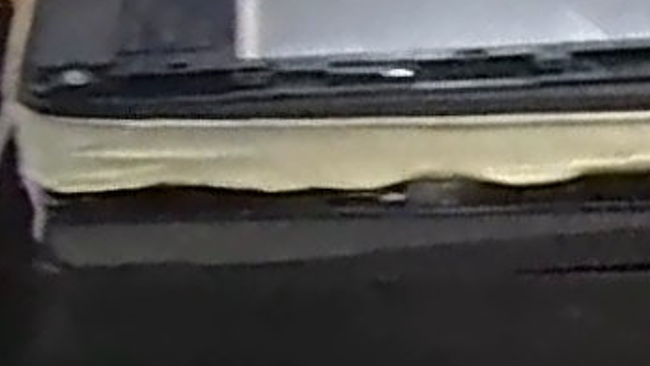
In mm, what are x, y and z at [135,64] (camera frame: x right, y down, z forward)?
(-39, -24, 275)

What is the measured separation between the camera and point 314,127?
0.279 m

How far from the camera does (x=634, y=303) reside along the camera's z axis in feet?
1.026

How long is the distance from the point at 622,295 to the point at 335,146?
3.05 inches

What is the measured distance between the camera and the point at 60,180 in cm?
28.7

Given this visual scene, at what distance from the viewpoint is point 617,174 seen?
289 mm

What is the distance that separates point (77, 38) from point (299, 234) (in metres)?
0.063

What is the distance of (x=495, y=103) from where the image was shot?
27.8 centimetres

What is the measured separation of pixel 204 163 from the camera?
28.4 centimetres

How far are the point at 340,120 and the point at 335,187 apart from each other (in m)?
0.017

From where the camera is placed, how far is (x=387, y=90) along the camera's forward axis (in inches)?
10.82

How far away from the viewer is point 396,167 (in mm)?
285

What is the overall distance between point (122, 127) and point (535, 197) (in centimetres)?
8.8

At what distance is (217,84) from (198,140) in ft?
0.042

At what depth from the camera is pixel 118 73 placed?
0.275 m

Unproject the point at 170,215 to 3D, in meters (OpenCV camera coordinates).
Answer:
(-0.033, 0.007, 0.291)

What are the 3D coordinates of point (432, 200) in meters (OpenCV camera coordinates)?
(0.022, 0.004, 0.292)

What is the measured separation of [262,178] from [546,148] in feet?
0.192
